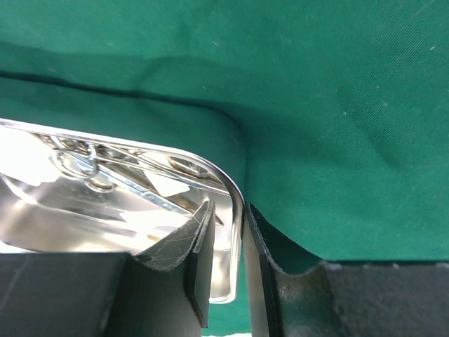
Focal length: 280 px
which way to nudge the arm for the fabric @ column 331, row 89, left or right right
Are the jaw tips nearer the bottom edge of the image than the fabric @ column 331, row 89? yes
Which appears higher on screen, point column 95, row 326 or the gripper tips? the gripper tips
